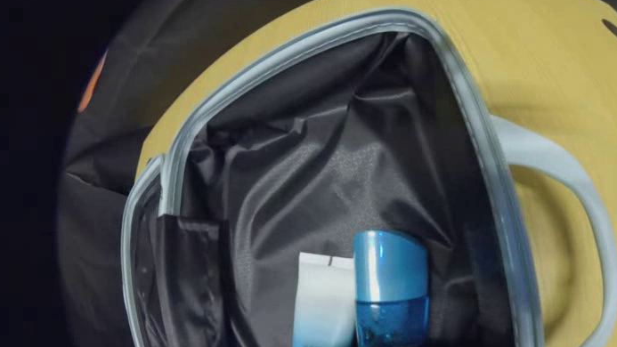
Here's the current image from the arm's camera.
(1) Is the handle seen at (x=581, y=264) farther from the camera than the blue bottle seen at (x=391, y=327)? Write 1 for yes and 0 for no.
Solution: 1
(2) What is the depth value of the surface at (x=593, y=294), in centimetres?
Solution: 12.8 centimetres
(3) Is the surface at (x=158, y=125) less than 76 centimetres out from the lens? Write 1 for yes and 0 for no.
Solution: 1
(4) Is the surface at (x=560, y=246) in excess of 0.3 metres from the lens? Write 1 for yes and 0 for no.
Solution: 0
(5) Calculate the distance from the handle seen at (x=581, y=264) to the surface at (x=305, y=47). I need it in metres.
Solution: 0.289 metres
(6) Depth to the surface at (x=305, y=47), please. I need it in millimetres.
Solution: 205 millimetres
